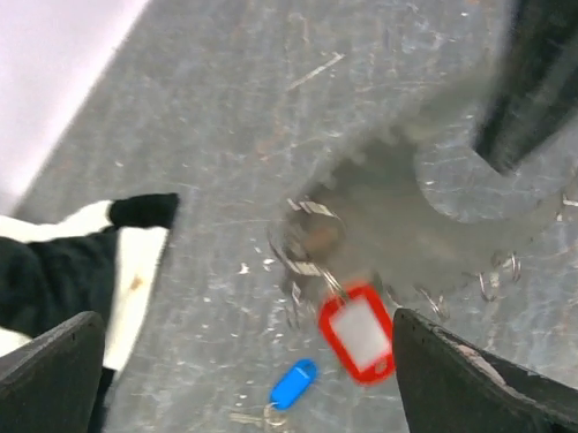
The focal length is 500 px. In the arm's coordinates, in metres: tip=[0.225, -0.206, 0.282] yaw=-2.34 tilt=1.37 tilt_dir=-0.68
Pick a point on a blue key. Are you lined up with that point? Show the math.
Blue key: at (294, 384)
Where the gripper would land if lowered vertically: (402, 430)
Error right in the picture ≈ -0.079 m
Error up in the picture ≈ 0.041 m
Picture right, in the arm's axes = (cos(yaw), sin(yaw)) = (cos(-2.34), sin(-2.34)) = (-0.696, -0.718)
Picture up, in the arm's axes = (-sin(yaw), cos(yaw)) = (0.718, -0.696)
Move = error right × picture right + error up × picture up = -0.079 × (-0.696, -0.718) + 0.041 × (0.718, -0.696) = (0.084, 0.028) m
Target = tip + move = (0.225, -0.206) + (0.084, 0.028) = (0.309, -0.178) m
Distance to move = √(0.084² + 0.028²) = 0.089 m
Lined up (within 0.02 m)? 0.089 ≥ 0.02, so no
